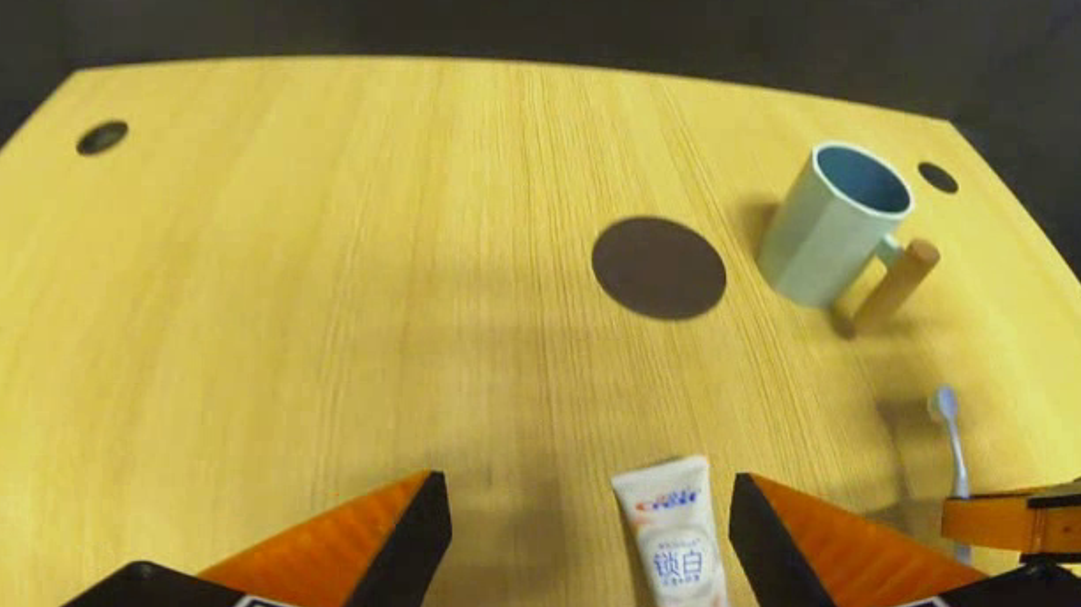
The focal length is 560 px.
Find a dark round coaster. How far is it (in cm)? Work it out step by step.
Location: (659, 269)
Opposite edges: (592, 268), (723, 268)
Size in pixels = 723 − 592 = 131 px
Real size ≈ 9.0 cm
Distance = focal length × real size / size in pixels = 560 × 9.0 / 131 = 38.5 cm
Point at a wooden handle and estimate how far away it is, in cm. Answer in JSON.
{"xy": [919, 256], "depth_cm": 28.9}
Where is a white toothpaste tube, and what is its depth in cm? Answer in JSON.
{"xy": [668, 489], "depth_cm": 25.0}
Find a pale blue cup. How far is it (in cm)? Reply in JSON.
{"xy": [848, 203], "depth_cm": 30.1}
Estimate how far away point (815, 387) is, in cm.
31.6
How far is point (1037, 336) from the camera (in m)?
0.375
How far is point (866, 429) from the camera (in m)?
0.296
